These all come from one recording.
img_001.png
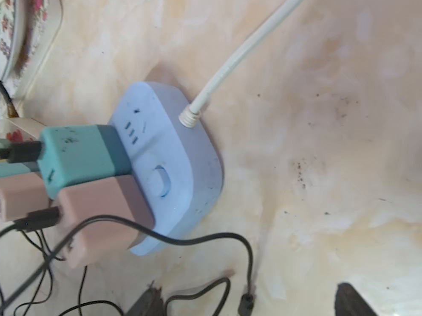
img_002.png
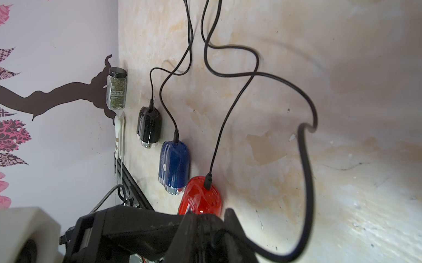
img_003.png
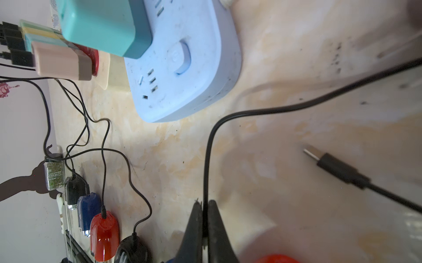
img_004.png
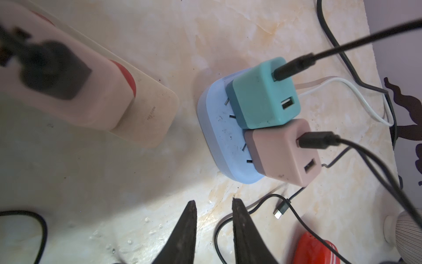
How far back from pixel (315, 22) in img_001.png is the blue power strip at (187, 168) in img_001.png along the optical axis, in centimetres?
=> 3.3 centimetres
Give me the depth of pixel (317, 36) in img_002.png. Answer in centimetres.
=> 13.0 centimetres
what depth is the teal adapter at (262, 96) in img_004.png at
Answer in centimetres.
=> 9.7 centimetres
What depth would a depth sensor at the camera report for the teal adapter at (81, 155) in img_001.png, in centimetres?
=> 19.4 centimetres
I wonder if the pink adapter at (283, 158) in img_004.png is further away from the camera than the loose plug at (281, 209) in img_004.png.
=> no
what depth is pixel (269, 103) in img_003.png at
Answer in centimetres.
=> 9.3 centimetres
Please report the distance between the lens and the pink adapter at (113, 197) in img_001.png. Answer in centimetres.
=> 19.1 centimetres
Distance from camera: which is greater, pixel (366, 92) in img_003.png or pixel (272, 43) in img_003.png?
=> pixel (272, 43) in img_003.png
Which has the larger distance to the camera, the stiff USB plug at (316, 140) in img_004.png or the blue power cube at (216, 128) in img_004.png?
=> the blue power cube
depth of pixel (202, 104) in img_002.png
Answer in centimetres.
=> 24.5 centimetres
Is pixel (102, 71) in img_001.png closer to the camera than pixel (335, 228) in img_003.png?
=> no
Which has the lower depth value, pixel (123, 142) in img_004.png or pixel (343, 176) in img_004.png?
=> pixel (123, 142) in img_004.png
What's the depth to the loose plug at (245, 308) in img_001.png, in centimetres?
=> 18.5 centimetres
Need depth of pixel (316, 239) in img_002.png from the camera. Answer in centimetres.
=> 15.0 centimetres
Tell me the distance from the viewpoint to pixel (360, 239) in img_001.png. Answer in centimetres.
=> 13.5 centimetres
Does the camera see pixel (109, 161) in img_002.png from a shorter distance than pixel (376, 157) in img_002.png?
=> no
